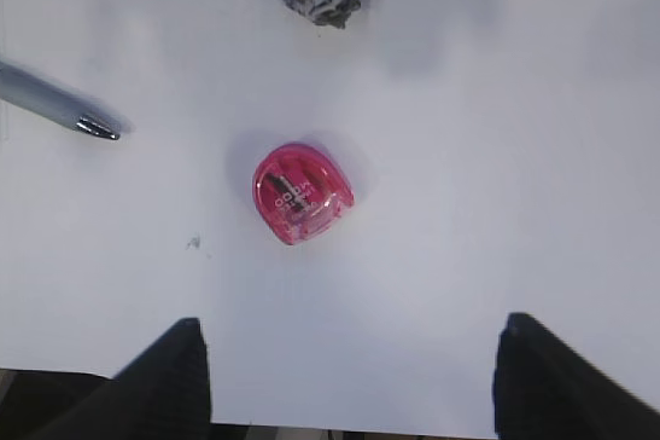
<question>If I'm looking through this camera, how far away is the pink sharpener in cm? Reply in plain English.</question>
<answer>Maybe 25.0 centimetres.</answer>
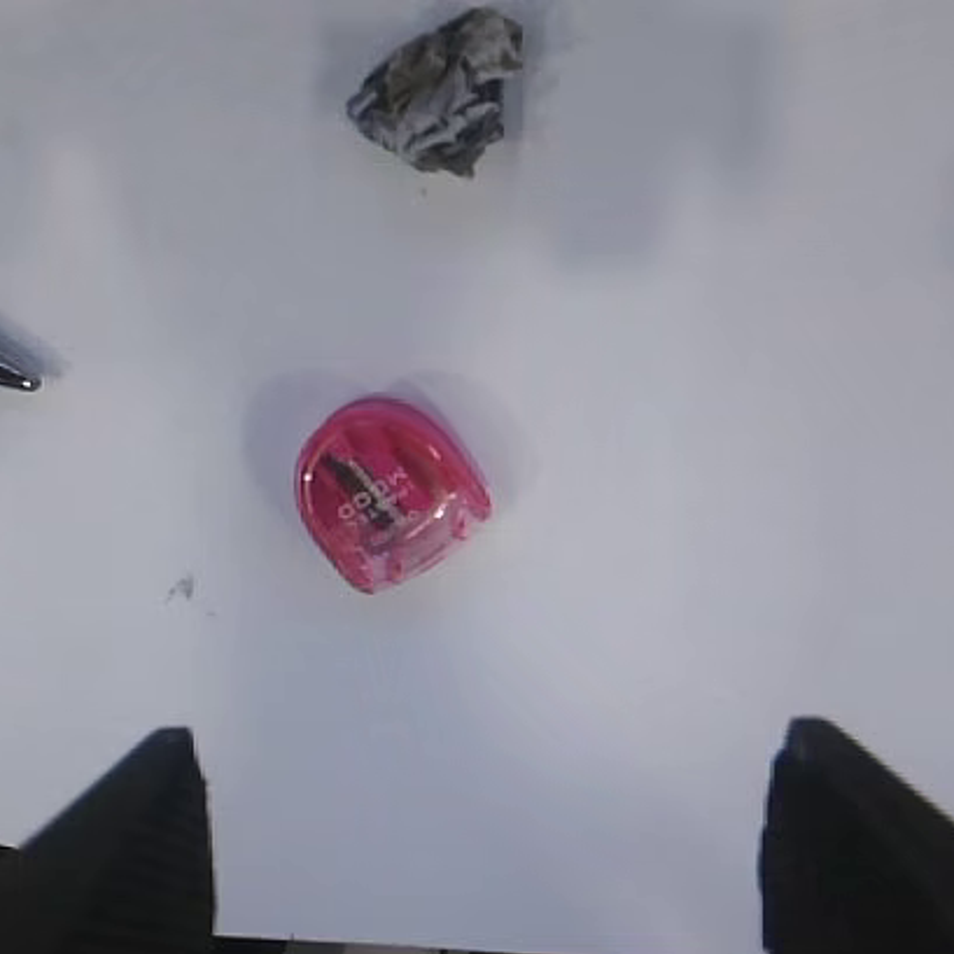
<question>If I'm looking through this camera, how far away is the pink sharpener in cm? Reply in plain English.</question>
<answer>Maybe 25.0 centimetres.</answer>
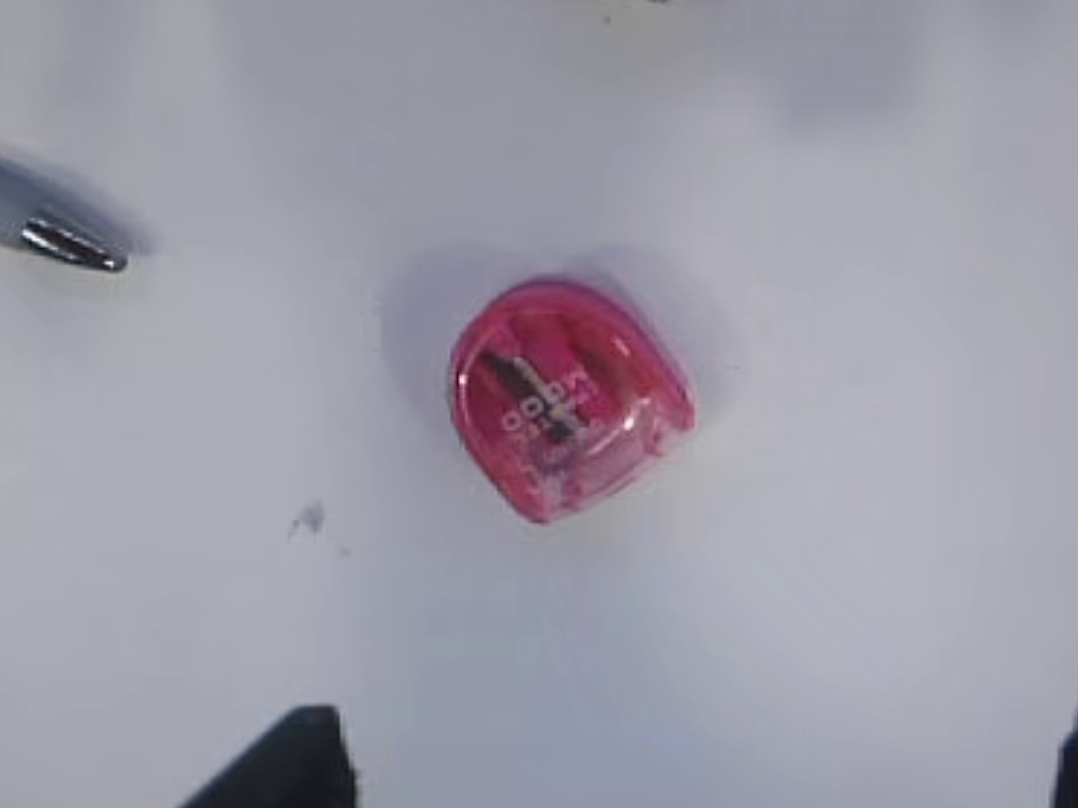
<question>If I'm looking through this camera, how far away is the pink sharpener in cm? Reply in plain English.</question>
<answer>Maybe 24.9 centimetres.</answer>
